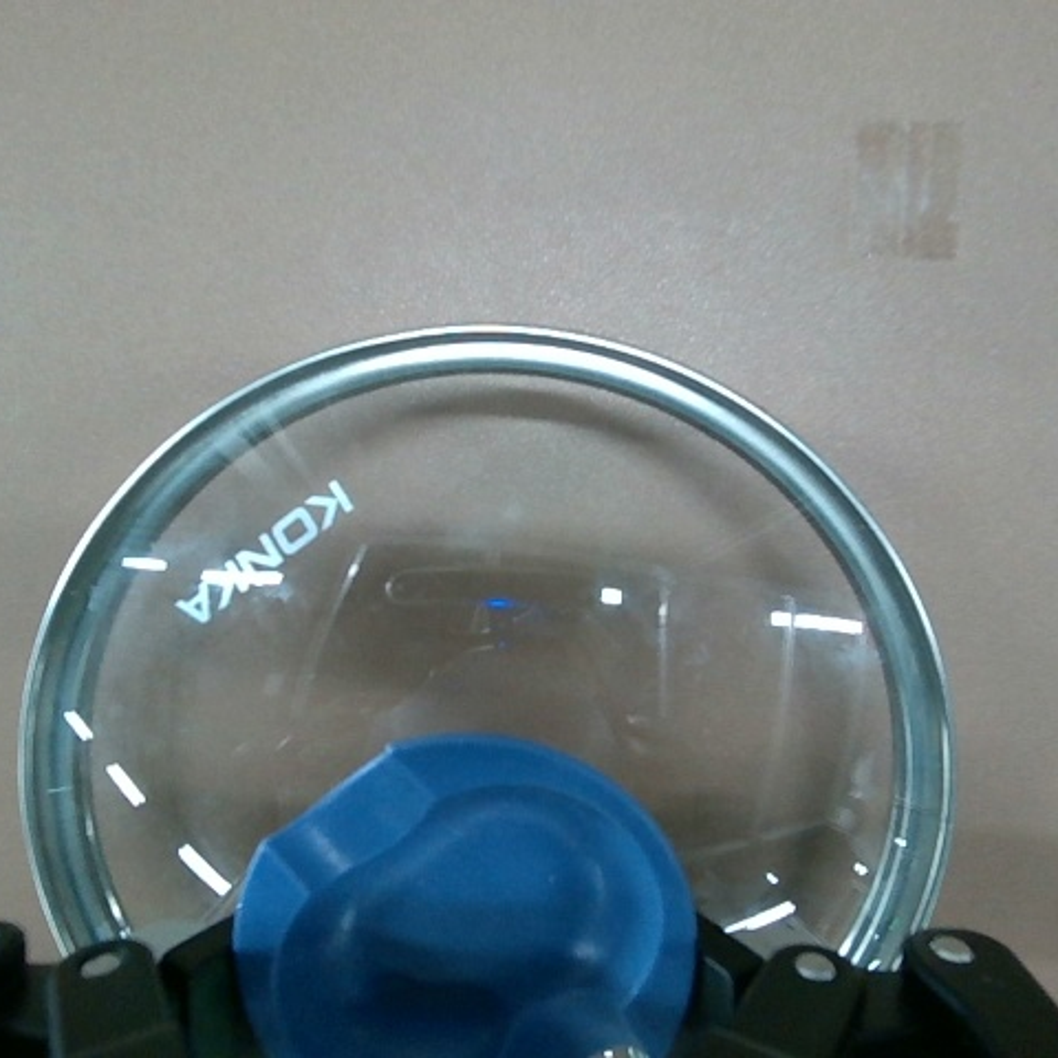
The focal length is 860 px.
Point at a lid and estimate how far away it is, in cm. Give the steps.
Pixel: (530, 534)
Endpoints: (40, 632), (935, 652)
Size in the image = sqrt((935 - 40)**2 + (652 - 632)**2) = 895 px
Real size ~ 16.2 cm
Distance from the camera = focal length * real size / size in the image = 860 * 16.2 / 895 = 15.6 cm
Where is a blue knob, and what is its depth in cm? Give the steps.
Pixel: (477, 902)
Endpoints: (243, 895), (691, 895)
Size in the image = 691 - 243 = 448 px
Real size ~ 5.7 cm
Distance from the camera = focal length * real size / size in the image = 860 * 5.7 / 448 = 10.9 cm
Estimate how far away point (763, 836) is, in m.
0.18
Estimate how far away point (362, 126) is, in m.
0.18
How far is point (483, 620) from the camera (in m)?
0.17
